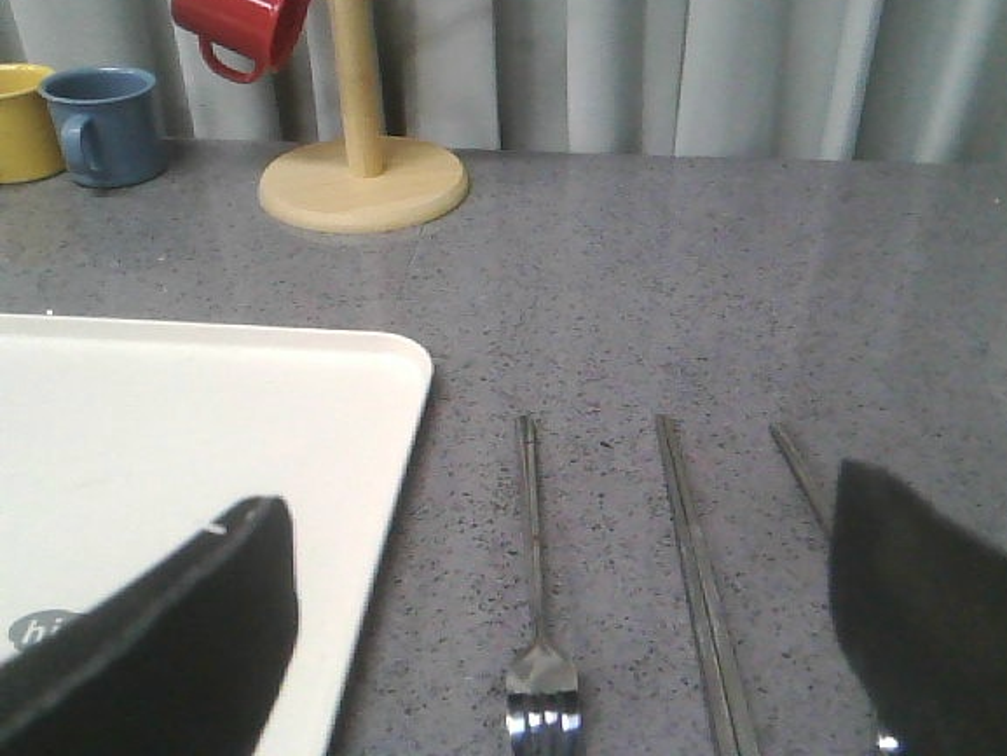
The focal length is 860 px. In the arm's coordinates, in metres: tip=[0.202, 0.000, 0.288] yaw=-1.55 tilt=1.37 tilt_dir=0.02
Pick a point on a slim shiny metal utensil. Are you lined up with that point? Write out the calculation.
Slim shiny metal utensil: pixel (730, 721)
Spot straight below the gripper: below the picture
Error right in the picture ~ 0.050 m
Error up in the picture ~ 0.091 m
Picture right, in the arm's axes = (cos(yaw), sin(yaw)) = (cos(-1.55), sin(-1.55)) = (0.021, -1.000)
Picture up, in the arm's axes = (-sin(yaw), cos(yaw)) = (1.000, 0.021)
Move = error right * picture right + error up * picture up = 0.050 * (0.021, -1.000) + 0.091 * (1.000, 0.021) = (0.092, -0.048) m
Goal = tip + move = (0.202, 0.000) + (0.092, -0.048) = (0.294, -0.048) m
Distance to move = sqrt(0.092**2 + (-0.048)**2) = 0.104 m
Lined up (within 0.02 m)? 0.104 >= 0.02, so no
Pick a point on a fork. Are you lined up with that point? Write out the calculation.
Fork: pixel (541, 681)
Spot straight below the gripper: below the picture
Error right in the picture ~ -0.013 m
Error up in the picture ~ 0.102 m
Picture right, in the arm's axes = (cos(yaw), sin(yaw)) = (cos(-1.55), sin(-1.55)) = (0.021, -1.000)
Picture up, in the arm's axes = (-sin(yaw), cos(yaw)) = (1.000, 0.021)
Move = error right * picture right + error up * picture up = -0.013 * (0.021, -1.000) + 0.102 * (1.000, 0.021) = (0.102, 0.015) m
Goal = tip + move = (0.202, 0.000) + (0.102, 0.015) = (0.304, 0.015) m
Distance to move = sqrt(0.102**2 + 0.015**2) = 0.103 m
Lined up (within 0.02 m)? 0.103 >= 0.02, so no
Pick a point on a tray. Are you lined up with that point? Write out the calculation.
Tray: pixel (142, 425)
Spot straight below the gripper: below the picture
Error right in the picture ~ -0.199 m
Error up in the picture ~ 0.232 m
Picture right, in the arm's axes = (cos(yaw), sin(yaw)) = (cos(-1.55), sin(-1.55)) = (0.021, -1.000)
Picture up, in the arm's axes = (-sin(yaw), cos(yaw)) = (1.000, 0.021)
Move = error right * picture right + error up * picture up = -0.199 * (0.021, -1.000) + 0.232 * (1.000, 0.021) = (0.228, 0.204) m
Goal = tip + move = (0.202, 0.000) + (0.228, 0.204) = (0.430, 0.204) m
Distance to move = sqrt(0.228**2 + 0.204**2) = 0.306 m
Lined up (within 0.02 m)? 0.306 >= 0.02, so no
